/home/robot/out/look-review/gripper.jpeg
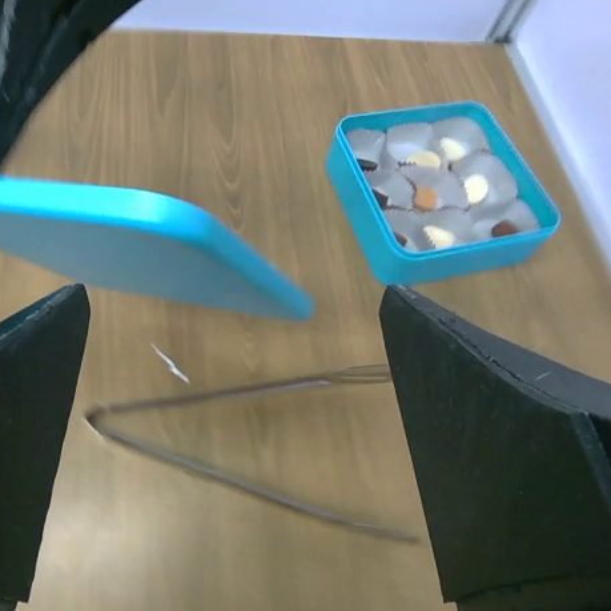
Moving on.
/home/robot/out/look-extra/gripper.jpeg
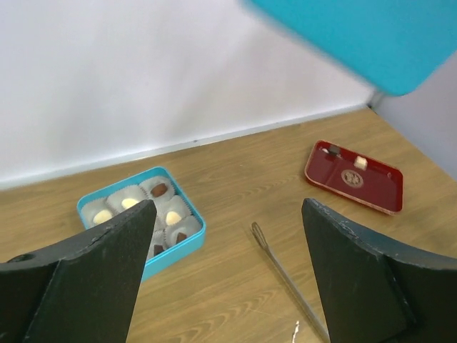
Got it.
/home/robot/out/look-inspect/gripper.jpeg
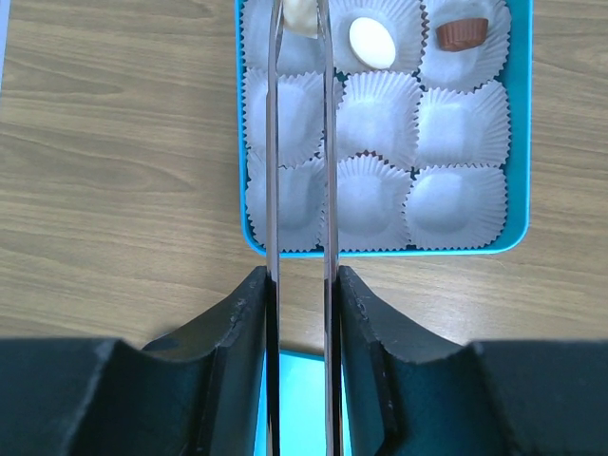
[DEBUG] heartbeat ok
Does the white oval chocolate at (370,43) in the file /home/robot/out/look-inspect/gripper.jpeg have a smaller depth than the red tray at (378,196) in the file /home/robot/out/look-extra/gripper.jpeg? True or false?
true
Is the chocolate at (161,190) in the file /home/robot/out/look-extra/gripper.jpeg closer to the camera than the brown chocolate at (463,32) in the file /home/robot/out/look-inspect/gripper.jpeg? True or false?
false
